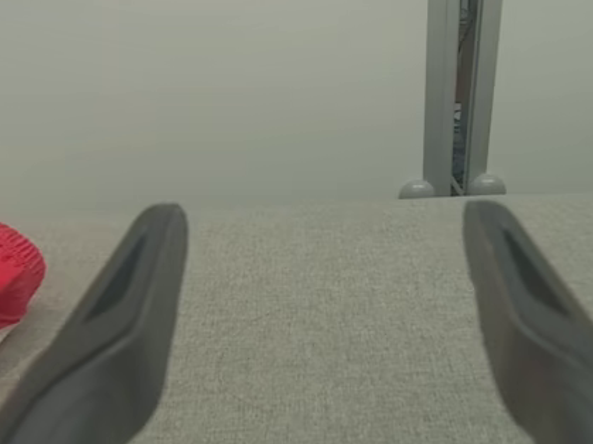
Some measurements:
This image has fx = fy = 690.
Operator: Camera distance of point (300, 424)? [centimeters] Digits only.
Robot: 26.6
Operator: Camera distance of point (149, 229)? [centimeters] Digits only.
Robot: 9.7
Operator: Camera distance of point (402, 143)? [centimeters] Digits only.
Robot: 70.7
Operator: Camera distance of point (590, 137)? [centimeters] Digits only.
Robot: 70.1
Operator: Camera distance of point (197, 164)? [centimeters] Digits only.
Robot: 72.6
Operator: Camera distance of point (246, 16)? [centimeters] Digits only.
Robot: 64.8
